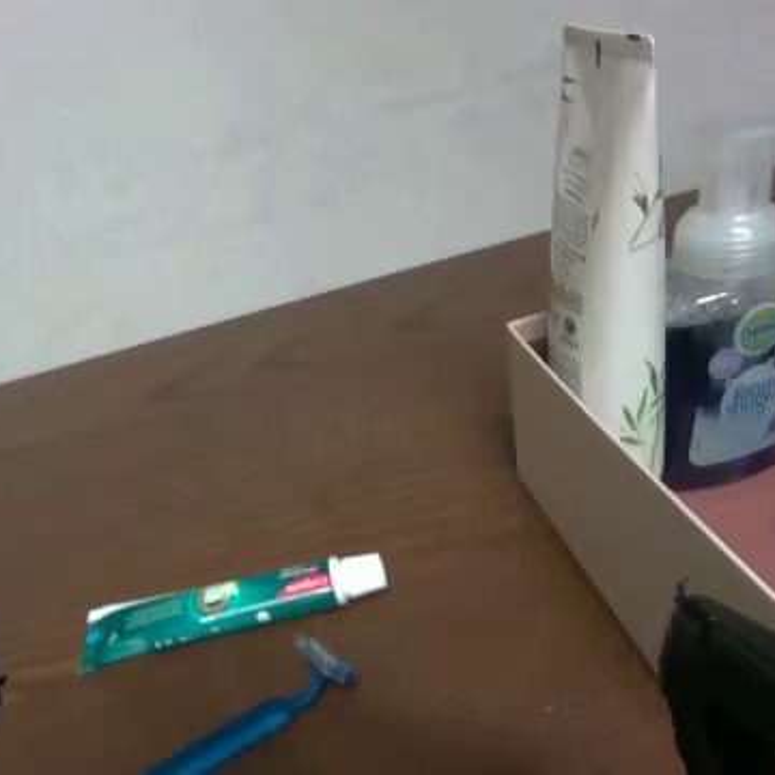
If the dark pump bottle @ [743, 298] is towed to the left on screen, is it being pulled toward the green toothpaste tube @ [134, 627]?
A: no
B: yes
B: yes
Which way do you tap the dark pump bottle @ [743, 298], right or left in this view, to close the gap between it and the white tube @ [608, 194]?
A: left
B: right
A: left
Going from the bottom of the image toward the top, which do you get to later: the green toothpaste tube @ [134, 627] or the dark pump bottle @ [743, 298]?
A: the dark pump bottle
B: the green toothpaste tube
A: the dark pump bottle
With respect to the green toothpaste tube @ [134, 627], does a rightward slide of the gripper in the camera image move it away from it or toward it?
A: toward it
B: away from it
B: away from it
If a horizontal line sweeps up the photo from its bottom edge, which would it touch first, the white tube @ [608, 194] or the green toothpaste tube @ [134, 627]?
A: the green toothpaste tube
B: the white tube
A: the green toothpaste tube
